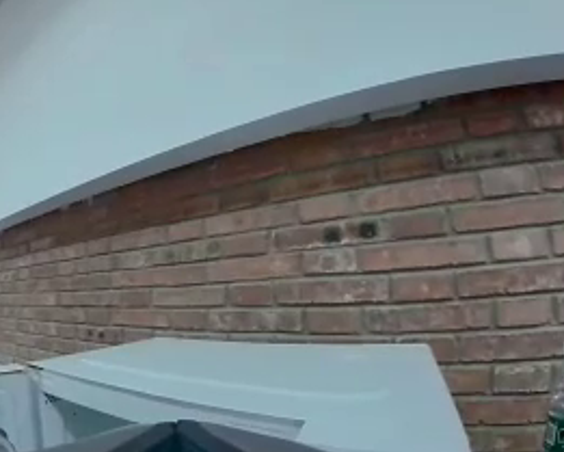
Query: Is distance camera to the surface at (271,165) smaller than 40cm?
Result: no
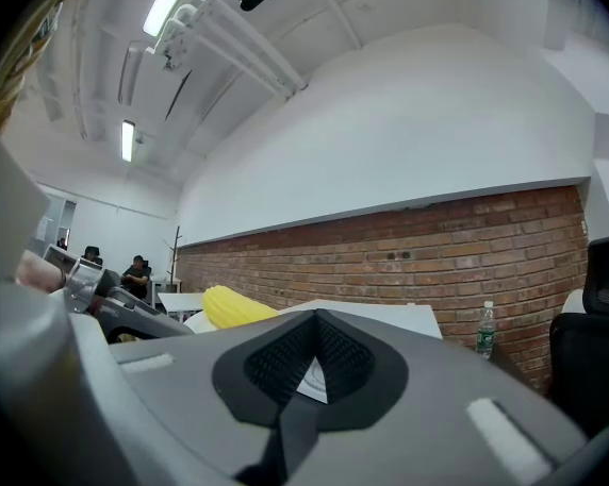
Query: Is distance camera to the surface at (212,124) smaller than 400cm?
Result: yes
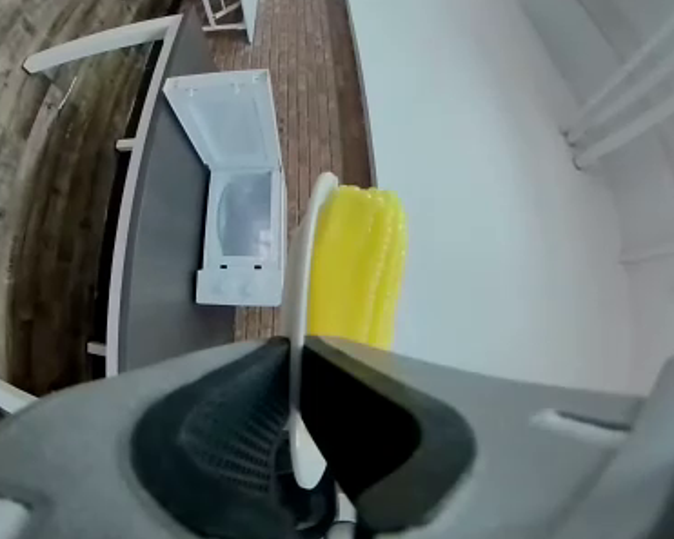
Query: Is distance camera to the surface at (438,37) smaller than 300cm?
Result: yes
